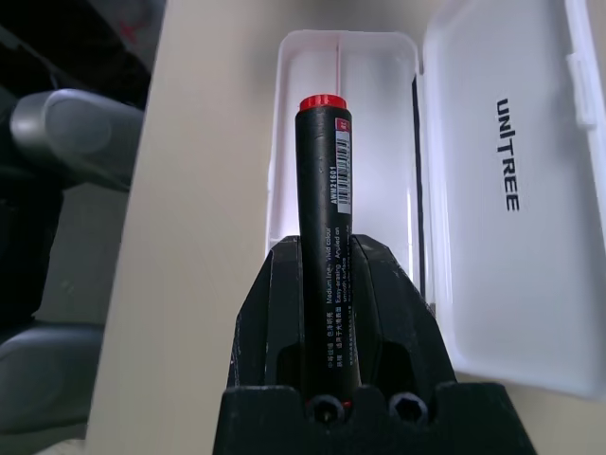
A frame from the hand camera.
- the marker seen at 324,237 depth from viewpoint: 11.6 cm.
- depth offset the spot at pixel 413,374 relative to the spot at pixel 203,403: -11.5 cm.
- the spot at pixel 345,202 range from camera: 11.9 cm.
